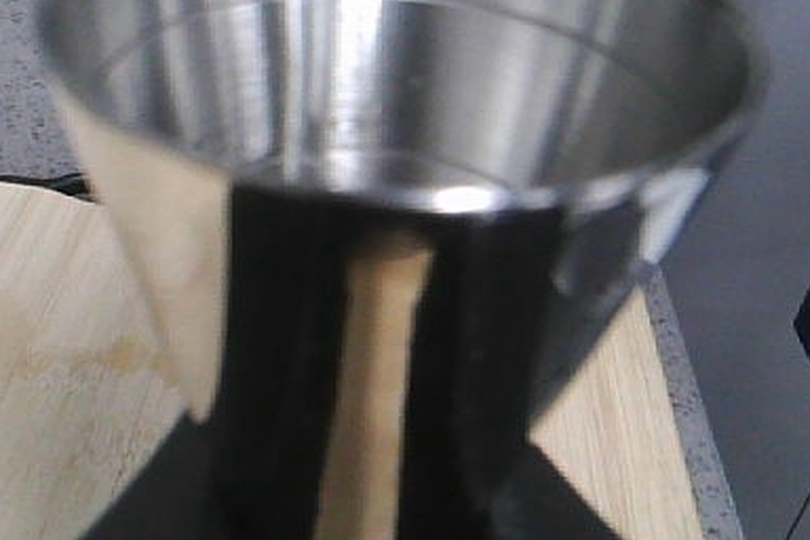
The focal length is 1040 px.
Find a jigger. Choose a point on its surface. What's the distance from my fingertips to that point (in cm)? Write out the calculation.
Where the fingertips would meet: pixel (345, 430), depth ≈ 11.6 cm
Jigger: pixel (393, 136), depth ≈ 12.0 cm
Forward = object depth - fingertip depth = 12.0 - 11.6 = 0.4 cm
Right of the fingertips ≈ 0.6 cm
Down from the fingertips ≈ -3.3 cm
Total distance = √(forward² + right² + down²) = √(0.4² + 0.6² + (-3.3)²) = 3.4 cm
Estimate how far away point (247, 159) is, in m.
0.110
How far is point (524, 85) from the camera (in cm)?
11.2
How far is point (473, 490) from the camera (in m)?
0.074
